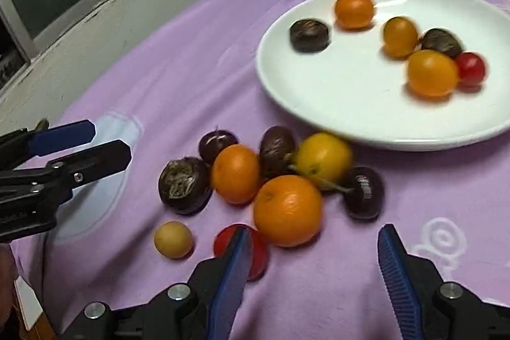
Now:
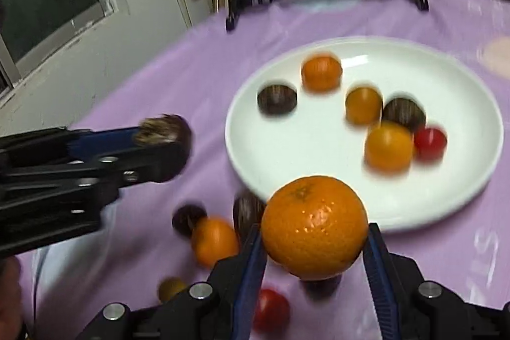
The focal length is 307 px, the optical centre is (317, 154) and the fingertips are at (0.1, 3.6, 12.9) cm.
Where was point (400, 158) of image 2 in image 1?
[443, 83]
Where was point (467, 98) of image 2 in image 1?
[505, 36]
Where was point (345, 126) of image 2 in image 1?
[381, 58]
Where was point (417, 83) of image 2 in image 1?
[453, 21]
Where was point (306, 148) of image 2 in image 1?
[342, 77]
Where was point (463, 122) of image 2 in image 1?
[502, 58]
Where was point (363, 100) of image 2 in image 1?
[400, 30]
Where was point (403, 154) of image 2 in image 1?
[445, 79]
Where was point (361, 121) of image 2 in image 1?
[398, 53]
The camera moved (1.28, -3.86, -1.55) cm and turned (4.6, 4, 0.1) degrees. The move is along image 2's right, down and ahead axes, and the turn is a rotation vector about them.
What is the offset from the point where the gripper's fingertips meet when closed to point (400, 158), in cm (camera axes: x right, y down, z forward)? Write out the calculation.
Same point in image 1: (443, 83)
Lens distortion: too large to triangulate
Depth ≈ 22.9 cm
Right of the camera ≈ 6.4 cm
Down from the camera ≈ 0.3 cm
From the fingertips = (right, down, depth) − fingertips = (6.4, 0.3, 22.9) − (0.1, 3.6, 12.9) = (6.3, -3.3, 10.0) cm
Between the fingers? no
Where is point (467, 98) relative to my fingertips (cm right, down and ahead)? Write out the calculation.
Same point in image 1: (505, 36)
Lens distortion: too large to triangulate
Depth ≈ 28.4 cm
Right of the camera ≈ 15.3 cm
Down from the camera ≈ -5.7 cm
From the fingertips = (right, down, depth) − fingertips = (15.3, -5.7, 28.4) − (0.1, 3.6, 12.9) = (15.2, -9.3, 15.5) cm
Between the fingers? no
